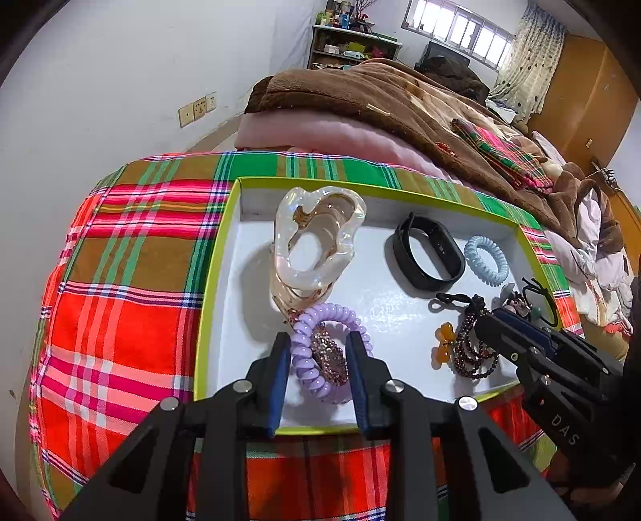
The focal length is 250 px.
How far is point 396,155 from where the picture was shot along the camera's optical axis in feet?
1.108

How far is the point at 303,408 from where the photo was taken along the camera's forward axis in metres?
0.115

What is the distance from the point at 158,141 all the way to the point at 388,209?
96.0cm

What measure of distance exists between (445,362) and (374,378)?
0.277 ft

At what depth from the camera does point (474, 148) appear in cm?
49.2

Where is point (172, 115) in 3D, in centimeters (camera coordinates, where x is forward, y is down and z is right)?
(69.6, -63.1, -56.8)

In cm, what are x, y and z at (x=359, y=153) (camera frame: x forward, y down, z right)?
(34.2, -18.7, 6.5)

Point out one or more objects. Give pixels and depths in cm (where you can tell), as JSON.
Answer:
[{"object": "light blue spiral tie", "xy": [487, 260]}, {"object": "purple spiral hair tie", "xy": [321, 360]}, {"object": "brown blanket", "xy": [381, 104], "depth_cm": 34.9}, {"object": "black wristband", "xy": [429, 252], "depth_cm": 18.6}]

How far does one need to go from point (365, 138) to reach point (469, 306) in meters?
0.291

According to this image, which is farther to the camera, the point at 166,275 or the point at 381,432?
the point at 166,275

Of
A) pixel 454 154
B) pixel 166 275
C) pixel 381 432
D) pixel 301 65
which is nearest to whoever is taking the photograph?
pixel 381 432

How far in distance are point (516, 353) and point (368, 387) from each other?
103mm

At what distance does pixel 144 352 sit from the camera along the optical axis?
0.368 feet

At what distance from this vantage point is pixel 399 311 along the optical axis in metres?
0.154

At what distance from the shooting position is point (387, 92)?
16.66 inches

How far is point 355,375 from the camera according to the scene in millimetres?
89

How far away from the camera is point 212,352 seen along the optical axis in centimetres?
11.1

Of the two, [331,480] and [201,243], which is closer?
[331,480]
